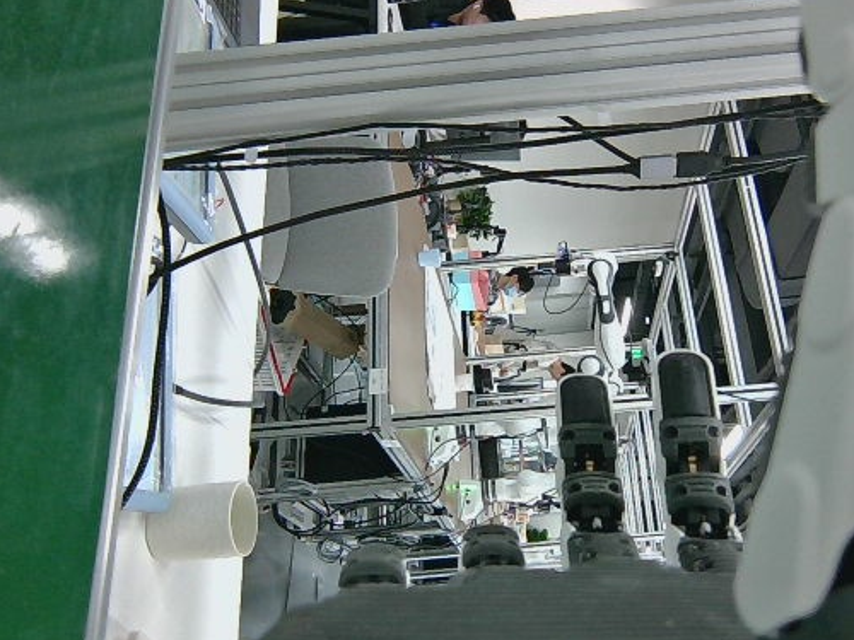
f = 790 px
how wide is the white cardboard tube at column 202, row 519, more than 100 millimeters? Nope.
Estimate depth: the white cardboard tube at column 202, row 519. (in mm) About 847 millimeters.
